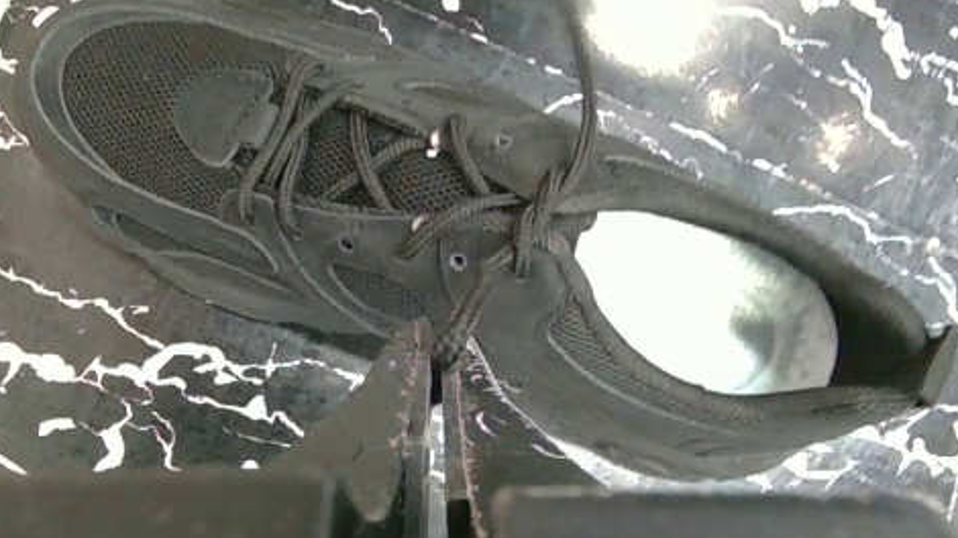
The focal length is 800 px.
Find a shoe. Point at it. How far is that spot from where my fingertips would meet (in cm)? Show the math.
Where the fingertips would meet: at (443, 351), depth: about 14.9 cm
Shoe: at (302, 174), depth: about 21.4 cm
Forward = object depth - fingertip depth = 21.4 - 14.9 = 6.5 cm
Right of the fingertips: about -3.9 cm
Down from the fingertips: about -3.9 cm
Straight-line distance = sqrt(forward^2 + right^2 + down^2) = sqrt(6.5^2 + (-3.9)^2 + (-3.9)^2) = 8.5 cm
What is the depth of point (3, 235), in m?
0.28
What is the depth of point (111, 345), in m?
0.28
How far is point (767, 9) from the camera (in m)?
0.33
